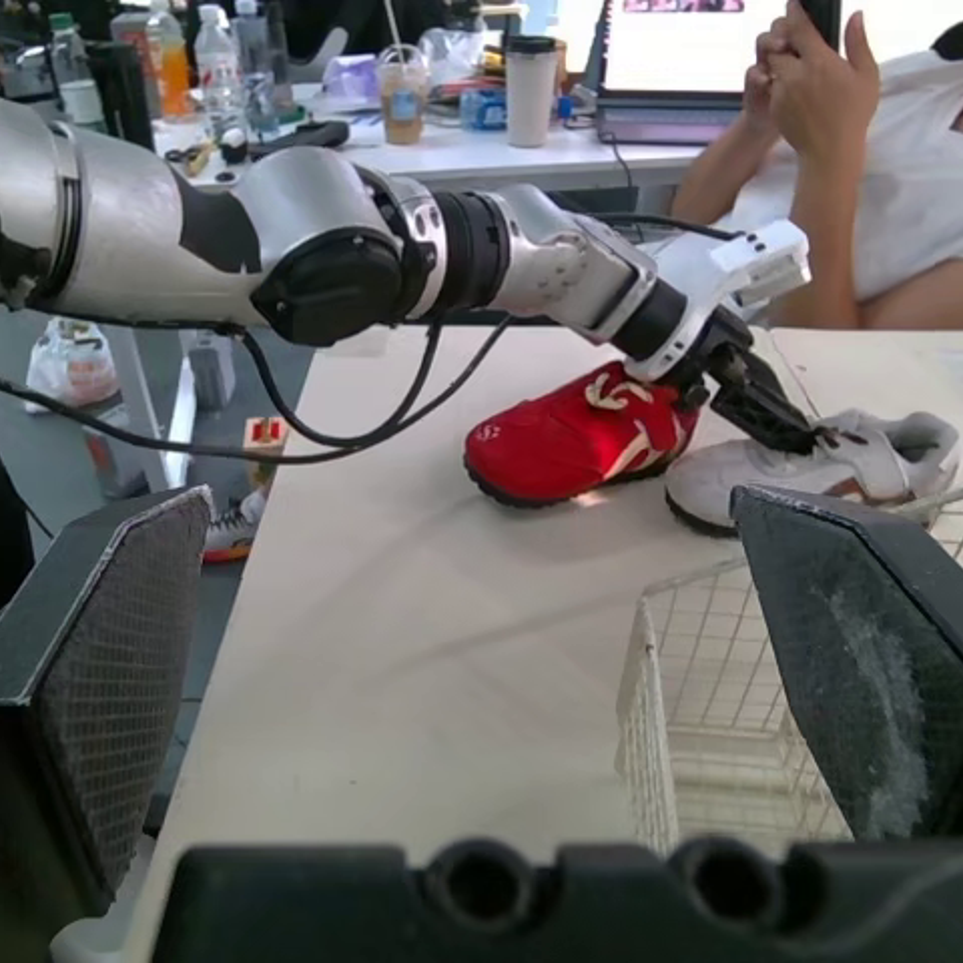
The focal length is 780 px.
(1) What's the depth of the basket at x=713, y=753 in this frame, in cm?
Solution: 35.2 centimeters
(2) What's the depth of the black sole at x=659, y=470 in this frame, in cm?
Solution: 50.9 centimeters
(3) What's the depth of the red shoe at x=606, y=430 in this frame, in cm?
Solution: 47.8 centimeters
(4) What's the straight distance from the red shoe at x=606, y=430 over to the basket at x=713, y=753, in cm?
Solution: 20.1 centimeters
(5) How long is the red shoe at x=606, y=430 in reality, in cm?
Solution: 13.2 centimeters
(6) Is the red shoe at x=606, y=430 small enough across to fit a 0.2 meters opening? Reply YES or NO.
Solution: YES
